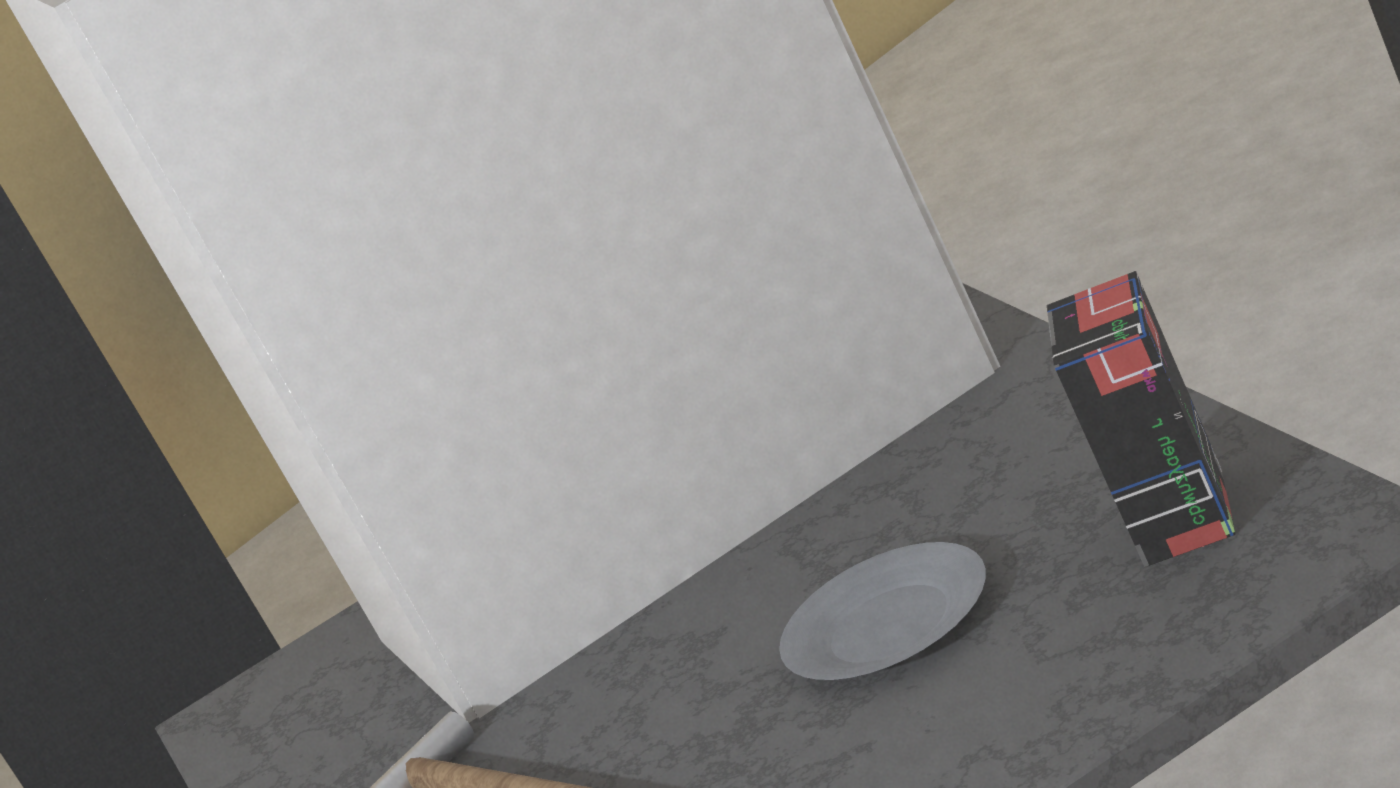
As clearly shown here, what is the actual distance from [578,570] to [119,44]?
20.93 inches

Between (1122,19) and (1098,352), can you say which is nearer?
(1098,352)

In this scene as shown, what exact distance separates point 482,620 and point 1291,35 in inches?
109.99

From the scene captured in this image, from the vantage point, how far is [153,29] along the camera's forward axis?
1990mm

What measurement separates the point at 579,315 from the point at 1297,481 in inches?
21.38

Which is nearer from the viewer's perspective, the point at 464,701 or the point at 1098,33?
the point at 464,701

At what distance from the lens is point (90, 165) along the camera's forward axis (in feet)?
14.836

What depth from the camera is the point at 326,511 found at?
2.225m

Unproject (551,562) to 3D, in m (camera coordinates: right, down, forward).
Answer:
(-0.112, 0.127, 2.200)

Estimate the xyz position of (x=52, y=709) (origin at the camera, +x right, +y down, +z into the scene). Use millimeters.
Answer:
(-799, 389, 3591)

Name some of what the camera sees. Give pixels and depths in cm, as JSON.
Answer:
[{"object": "plate", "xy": [882, 611], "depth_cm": 206.6}]

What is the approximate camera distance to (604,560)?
2.218 metres

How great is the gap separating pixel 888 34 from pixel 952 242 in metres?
0.991

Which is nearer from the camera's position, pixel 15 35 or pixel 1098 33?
pixel 15 35

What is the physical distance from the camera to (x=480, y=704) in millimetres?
2202

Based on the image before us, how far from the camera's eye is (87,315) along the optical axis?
4541 mm

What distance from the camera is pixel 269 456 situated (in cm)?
474.7

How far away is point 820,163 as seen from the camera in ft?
7.285
